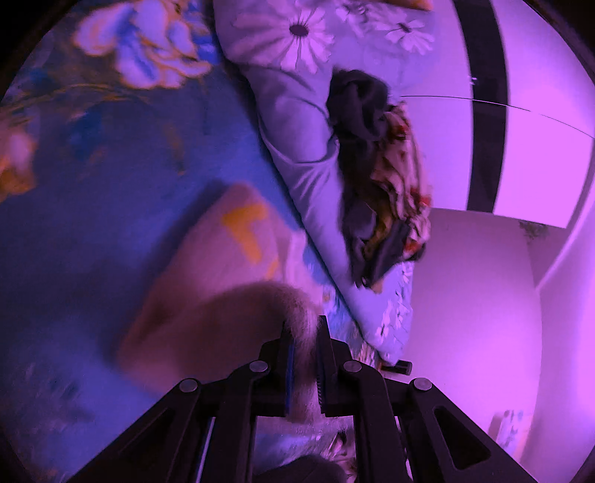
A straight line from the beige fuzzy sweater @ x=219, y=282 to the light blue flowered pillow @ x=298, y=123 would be 7.9 in long.
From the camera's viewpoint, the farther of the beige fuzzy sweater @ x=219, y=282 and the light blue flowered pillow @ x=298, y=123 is the light blue flowered pillow.
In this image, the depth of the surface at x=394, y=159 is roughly 12.6 in.
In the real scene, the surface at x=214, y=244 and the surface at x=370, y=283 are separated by 13.2 in, point to point.
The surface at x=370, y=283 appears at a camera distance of 17.2 in.
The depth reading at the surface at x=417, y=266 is 92.7 in.
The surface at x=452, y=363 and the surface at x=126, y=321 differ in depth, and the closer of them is the surface at x=126, y=321.
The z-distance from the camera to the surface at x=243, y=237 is 7.9 in.
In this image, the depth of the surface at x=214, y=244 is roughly 7.2 in.
